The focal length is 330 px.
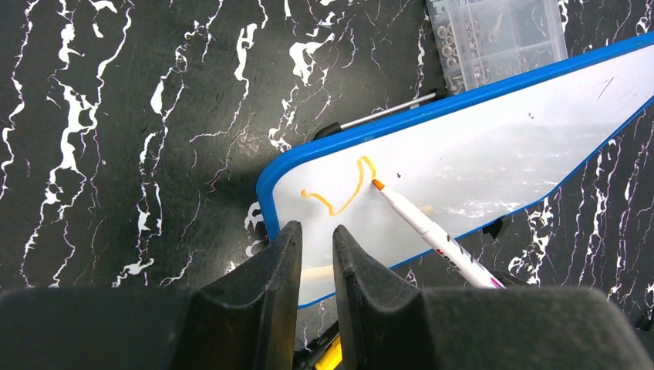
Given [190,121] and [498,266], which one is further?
[498,266]

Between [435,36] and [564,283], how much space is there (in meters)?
0.357

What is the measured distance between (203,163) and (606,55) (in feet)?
0.897

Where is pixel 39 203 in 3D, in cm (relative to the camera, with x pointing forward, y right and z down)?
(24.7, -21.1, 1.1)

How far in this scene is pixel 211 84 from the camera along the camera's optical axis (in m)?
0.282

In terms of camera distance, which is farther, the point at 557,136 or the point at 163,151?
the point at 163,151

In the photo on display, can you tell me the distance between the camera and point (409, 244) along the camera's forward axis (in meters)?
0.231

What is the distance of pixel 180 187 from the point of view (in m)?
0.278

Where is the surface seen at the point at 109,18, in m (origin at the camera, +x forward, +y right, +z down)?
(0.256, -0.165, -0.132)

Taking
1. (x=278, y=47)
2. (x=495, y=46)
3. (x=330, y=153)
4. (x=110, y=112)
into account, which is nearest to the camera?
(x=330, y=153)

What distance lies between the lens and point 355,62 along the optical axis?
1.064 ft

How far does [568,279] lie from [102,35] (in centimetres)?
57.8

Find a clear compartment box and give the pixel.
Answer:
(493, 30)

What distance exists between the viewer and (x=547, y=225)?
419mm

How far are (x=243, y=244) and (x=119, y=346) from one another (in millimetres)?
275

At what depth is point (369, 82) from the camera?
330mm

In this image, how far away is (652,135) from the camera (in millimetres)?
480

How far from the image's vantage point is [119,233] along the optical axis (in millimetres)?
265
